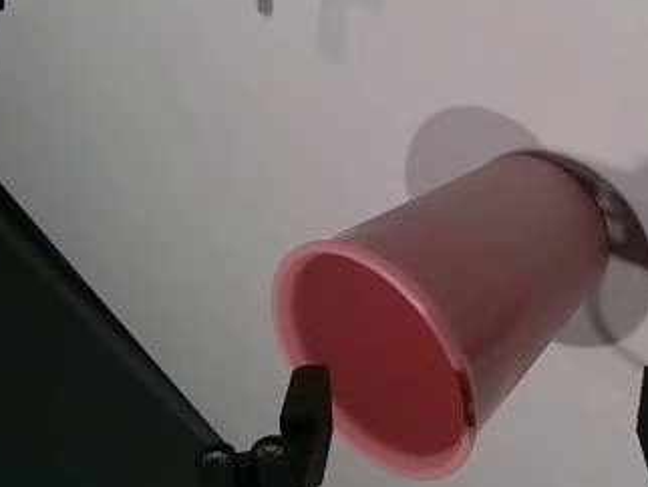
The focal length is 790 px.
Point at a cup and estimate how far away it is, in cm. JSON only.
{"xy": [431, 306], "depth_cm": 17.2}
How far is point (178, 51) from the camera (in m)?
0.35
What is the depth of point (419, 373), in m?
0.23
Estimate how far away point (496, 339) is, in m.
0.18
